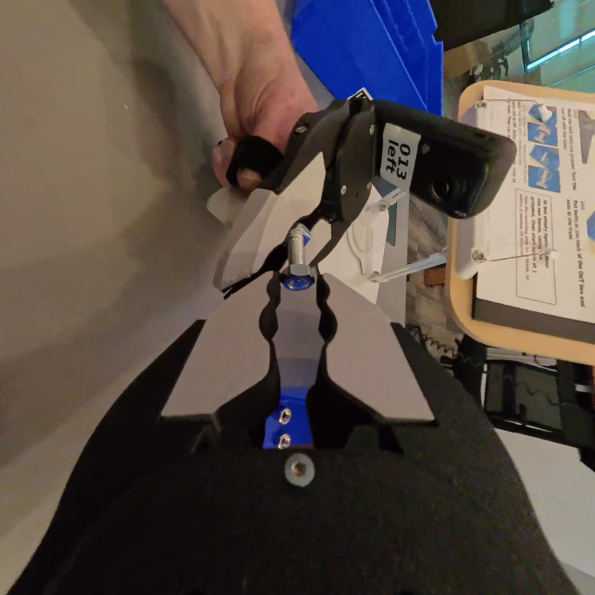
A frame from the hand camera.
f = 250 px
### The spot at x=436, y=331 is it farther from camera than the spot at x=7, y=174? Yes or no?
yes

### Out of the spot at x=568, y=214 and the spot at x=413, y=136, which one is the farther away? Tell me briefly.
The spot at x=568, y=214, by depth.

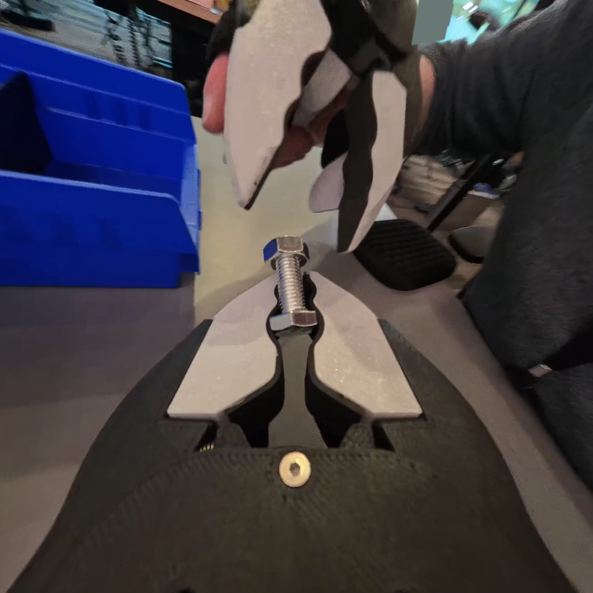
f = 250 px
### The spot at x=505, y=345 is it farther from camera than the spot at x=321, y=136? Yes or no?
yes

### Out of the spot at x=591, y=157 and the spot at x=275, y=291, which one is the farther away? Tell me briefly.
The spot at x=591, y=157, by depth.

